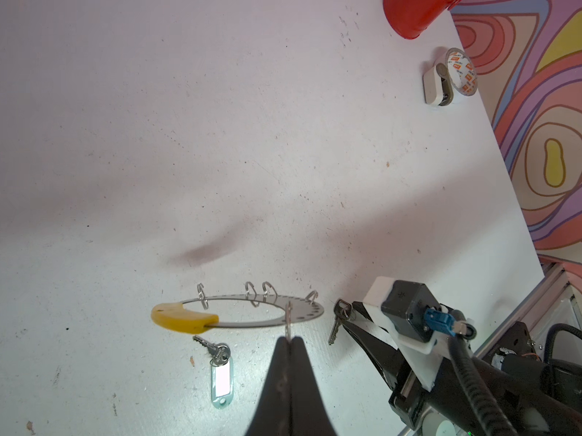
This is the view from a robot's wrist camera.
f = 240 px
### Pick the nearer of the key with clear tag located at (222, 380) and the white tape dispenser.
the key with clear tag

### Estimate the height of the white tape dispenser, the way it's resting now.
2.7 cm

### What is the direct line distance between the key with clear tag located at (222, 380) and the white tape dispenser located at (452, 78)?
59.9 cm

